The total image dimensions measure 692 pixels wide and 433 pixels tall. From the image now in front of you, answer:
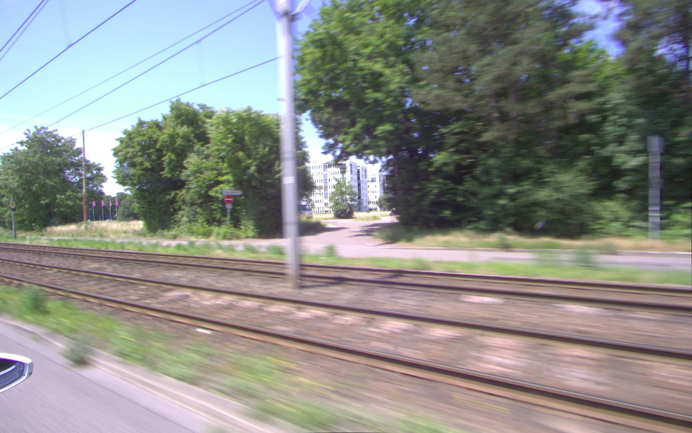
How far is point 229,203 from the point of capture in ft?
82.1

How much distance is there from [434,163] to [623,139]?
26.1 ft

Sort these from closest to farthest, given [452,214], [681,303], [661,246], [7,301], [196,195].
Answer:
[681,303] < [7,301] < [661,246] < [452,214] < [196,195]

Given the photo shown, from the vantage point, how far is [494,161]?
1604cm

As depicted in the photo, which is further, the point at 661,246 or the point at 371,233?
the point at 371,233

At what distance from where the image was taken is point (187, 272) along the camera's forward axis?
10.0 metres

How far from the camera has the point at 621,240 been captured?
42.3ft

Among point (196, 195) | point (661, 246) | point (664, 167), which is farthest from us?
point (196, 195)

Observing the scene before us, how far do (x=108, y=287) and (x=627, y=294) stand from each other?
437 inches

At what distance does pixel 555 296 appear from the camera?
6.43 meters

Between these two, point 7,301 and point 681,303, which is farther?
point 7,301

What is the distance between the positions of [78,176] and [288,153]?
2191 inches

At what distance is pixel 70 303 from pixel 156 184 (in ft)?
86.8

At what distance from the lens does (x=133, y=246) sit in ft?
59.0

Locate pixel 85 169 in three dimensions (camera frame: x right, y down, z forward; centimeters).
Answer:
(-3026, -596, 4101)

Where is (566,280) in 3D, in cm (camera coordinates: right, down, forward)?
(477, 120, 768)

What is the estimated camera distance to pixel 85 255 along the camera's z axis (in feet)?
49.7

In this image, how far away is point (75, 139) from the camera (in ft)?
150

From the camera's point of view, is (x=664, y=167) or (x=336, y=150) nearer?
(x=664, y=167)

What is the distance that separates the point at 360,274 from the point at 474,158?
1256 cm

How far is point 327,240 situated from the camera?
22.3 m

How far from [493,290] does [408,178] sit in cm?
1372

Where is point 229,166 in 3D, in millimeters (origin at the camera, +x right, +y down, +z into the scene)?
(-8772, -4072, 26482)
